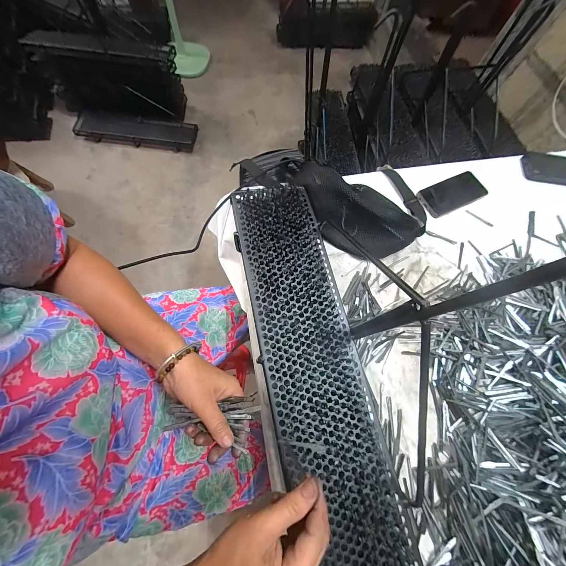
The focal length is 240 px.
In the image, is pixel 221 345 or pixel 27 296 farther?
pixel 221 345

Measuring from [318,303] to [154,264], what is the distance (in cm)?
93.8

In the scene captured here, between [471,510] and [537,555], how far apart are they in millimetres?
72

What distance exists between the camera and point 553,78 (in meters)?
0.866

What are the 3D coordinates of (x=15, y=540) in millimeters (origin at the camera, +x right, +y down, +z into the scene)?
(-191, 184, 174)

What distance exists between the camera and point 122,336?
306mm

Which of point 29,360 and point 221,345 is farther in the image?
point 221,345

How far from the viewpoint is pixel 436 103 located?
0.978 metres

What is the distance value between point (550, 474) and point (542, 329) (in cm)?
24.2

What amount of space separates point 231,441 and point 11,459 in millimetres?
181

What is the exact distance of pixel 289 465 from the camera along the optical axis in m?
0.307

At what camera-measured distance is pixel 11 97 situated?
1055 millimetres

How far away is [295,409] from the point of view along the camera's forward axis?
1.083 feet

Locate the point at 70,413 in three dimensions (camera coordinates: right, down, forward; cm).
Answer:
(-19.8, 12.2, 22.7)

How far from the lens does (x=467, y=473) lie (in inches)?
14.74

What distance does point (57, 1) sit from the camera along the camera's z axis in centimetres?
109.8

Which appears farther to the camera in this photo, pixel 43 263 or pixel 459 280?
pixel 459 280

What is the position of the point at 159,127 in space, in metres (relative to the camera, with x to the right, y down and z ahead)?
(-0.615, -0.774, 1.207)

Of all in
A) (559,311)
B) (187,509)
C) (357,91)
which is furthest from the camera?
(357,91)

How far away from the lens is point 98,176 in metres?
1.152

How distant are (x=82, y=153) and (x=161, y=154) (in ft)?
1.202

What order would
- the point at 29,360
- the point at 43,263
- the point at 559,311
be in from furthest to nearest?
the point at 559,311 > the point at 43,263 > the point at 29,360

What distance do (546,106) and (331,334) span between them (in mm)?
1233
